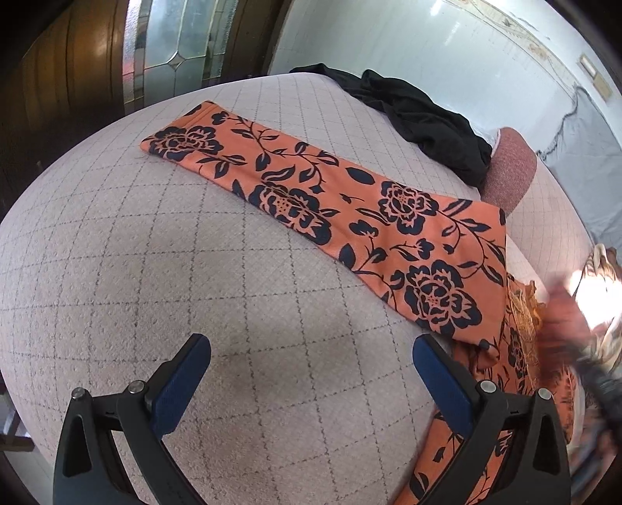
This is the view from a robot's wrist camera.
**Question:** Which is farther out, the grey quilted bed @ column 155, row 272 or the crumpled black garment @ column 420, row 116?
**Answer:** crumpled black garment

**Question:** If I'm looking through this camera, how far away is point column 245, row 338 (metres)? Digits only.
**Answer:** 0.134

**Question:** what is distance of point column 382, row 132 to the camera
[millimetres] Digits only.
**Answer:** 371

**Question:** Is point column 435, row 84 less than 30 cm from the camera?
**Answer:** no

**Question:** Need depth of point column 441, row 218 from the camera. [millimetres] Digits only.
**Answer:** 224

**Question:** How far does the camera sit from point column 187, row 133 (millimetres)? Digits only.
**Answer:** 203

